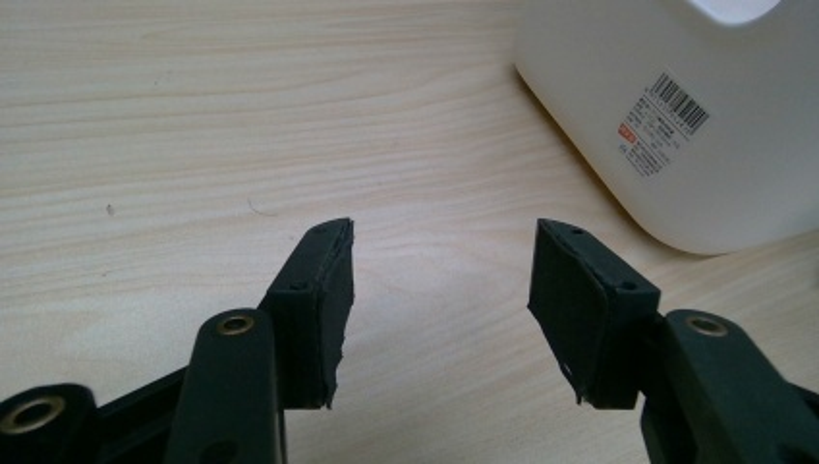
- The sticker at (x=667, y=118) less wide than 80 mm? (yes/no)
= Yes
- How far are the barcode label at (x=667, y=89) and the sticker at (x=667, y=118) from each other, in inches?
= 0.4
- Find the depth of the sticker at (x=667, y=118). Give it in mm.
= 155
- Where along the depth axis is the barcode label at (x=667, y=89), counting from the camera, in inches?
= 6.0
